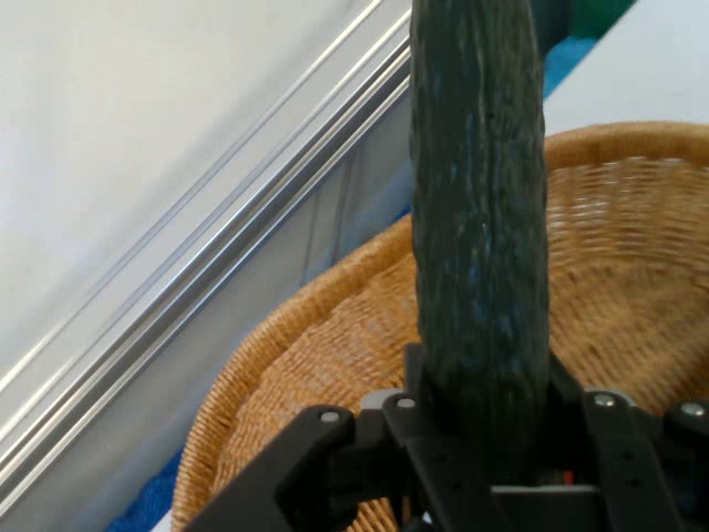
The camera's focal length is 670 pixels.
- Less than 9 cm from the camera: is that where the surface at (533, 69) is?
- Nope.
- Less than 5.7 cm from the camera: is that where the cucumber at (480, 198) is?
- Nope.
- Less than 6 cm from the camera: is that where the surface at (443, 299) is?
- Nope.
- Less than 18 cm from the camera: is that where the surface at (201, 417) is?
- Nope.
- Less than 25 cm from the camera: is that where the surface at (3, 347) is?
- Nope.
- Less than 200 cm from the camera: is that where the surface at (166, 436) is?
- Yep.
